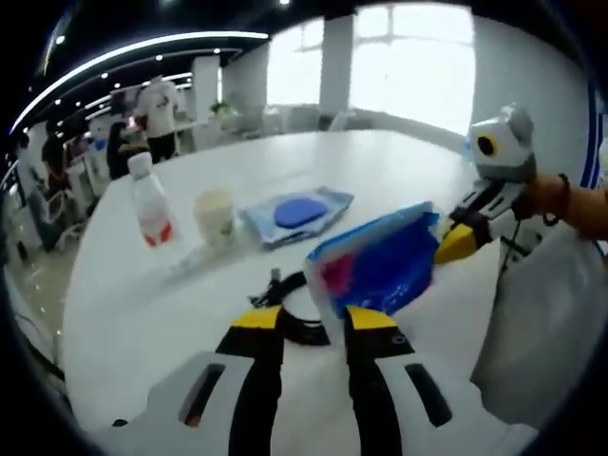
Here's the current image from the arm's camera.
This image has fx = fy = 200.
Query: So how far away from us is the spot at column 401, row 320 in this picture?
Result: 0.21 m.
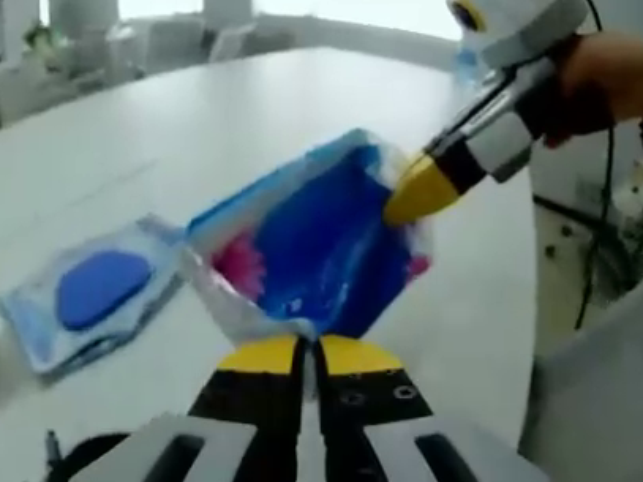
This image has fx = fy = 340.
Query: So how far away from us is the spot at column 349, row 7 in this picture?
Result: 1.95 m.
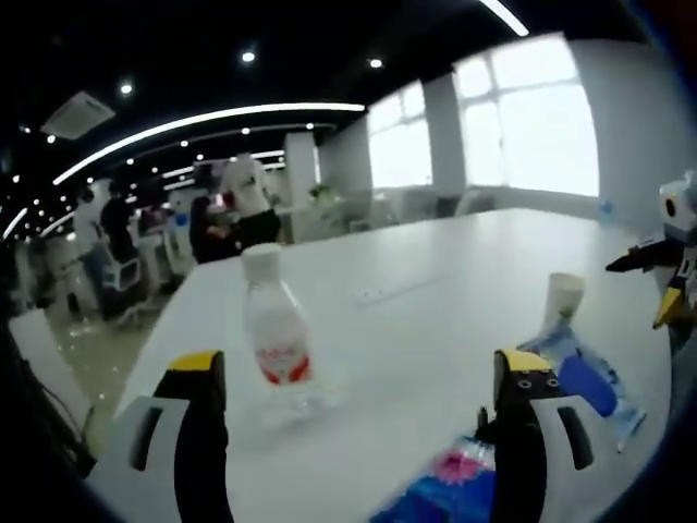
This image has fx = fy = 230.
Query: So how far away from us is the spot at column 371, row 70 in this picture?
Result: 2.82 m.
